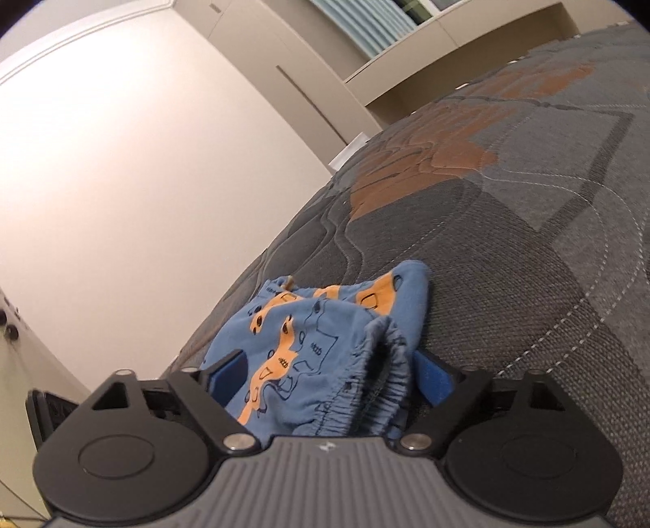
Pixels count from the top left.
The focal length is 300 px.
Along the camera's viewing axis, the pants @ 309,337 is 0.169 m out.
The 3D distance between the pants @ 309,337 and pixel 142,163 comes to 1.675 m.
Between pixel 323,280 and pixel 155,138, the more distant from the lens is pixel 155,138.
The range from the camera to pixel 524,73 is 0.508 m.
Looking through the camera, pixel 554,297 is about 0.133 m away.
